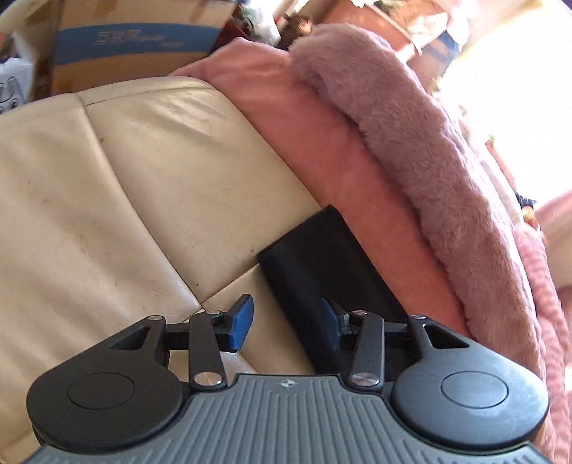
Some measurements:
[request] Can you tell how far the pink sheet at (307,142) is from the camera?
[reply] ~34.5 cm.
